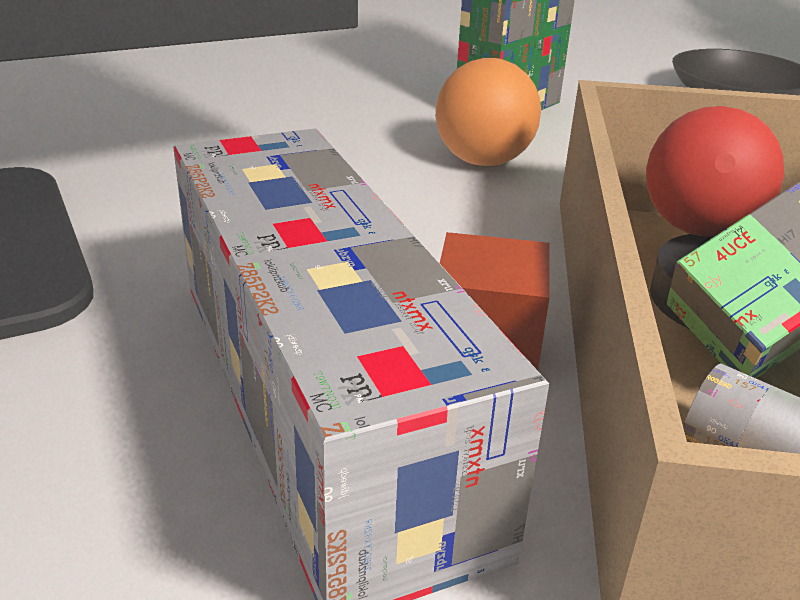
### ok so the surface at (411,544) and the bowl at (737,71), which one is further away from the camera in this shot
The bowl at (737,71).

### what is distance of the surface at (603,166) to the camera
353 mm.

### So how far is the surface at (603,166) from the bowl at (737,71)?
416 mm.

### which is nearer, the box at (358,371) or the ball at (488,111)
The box.

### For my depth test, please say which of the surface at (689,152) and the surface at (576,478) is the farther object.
The surface at (689,152).

